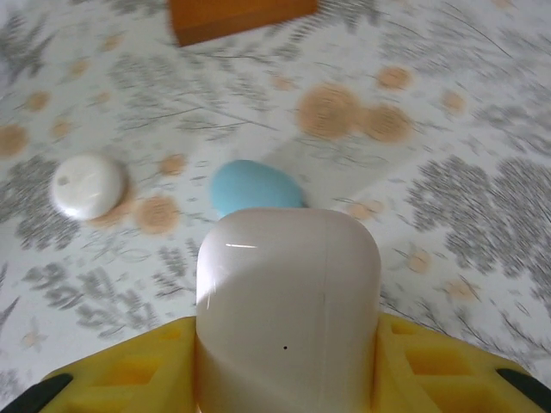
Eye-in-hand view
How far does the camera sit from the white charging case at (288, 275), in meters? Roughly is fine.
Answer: Around 0.07 meters.
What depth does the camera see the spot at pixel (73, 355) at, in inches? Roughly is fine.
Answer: Around 8 inches.
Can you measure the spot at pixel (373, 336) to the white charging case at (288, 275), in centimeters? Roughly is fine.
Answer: Around 3 centimeters.
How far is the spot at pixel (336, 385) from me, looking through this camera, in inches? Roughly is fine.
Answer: Around 3 inches.
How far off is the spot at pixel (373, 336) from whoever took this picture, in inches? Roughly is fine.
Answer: Around 3 inches.
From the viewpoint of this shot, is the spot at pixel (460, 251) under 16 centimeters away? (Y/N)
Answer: N.
